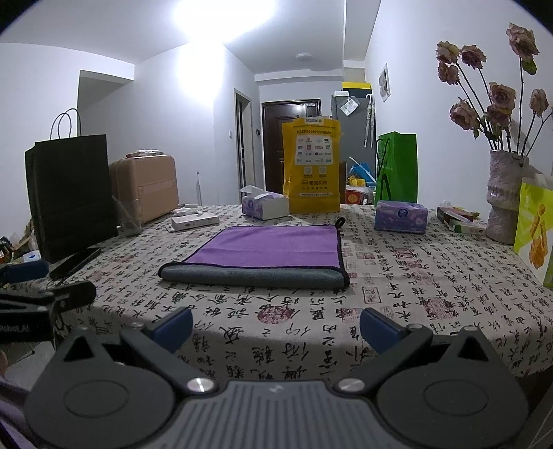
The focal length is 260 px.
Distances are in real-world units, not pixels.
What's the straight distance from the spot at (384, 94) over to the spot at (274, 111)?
120.2 inches

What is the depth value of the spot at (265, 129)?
189.3 inches

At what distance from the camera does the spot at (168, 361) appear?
2.5 inches

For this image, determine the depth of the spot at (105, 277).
16.1 inches

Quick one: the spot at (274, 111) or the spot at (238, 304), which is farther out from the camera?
The spot at (274, 111)

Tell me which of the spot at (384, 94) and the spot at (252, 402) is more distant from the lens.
The spot at (384, 94)

